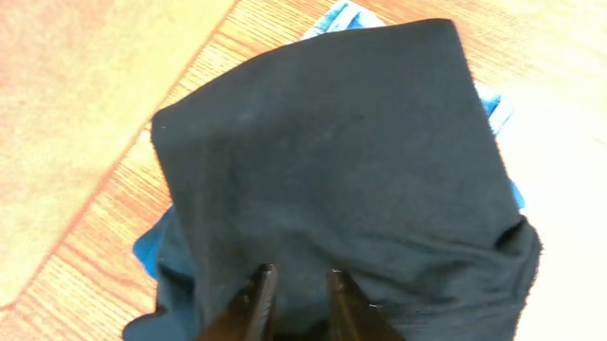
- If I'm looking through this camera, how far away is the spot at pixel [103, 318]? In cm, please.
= 30.7
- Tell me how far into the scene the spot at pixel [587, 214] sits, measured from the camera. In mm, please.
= 285
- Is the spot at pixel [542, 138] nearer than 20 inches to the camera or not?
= yes
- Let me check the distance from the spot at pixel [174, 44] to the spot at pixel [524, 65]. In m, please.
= 0.372
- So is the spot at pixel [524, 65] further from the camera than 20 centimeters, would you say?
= yes
